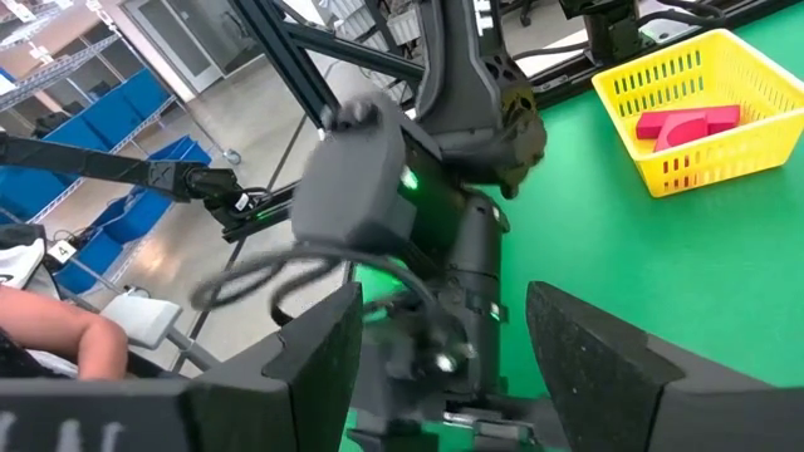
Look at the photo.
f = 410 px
(1) State the lateral offset of the yellow tray at (710, 70) with respect to the gripper tips. Report lengths in cm. Round it.
Solution: 27 to the right
(2) As the gripper's camera sees it, which way, up or down, to aim at the red block at (685, 127)?
Solution: up
(3) Going 60 cm along the direction the fingers point: short of the yellow tray at (710, 70) still? Answer yes or no.
Solution: No
(4) How far does the arm still need to advance before the fingertips are even with the red block at (685, 127) in cm? Round it. Number only.
Solution: 25
(5) Which way to the red block at (685, 127) from the tool tip, left or right?
Solution: right
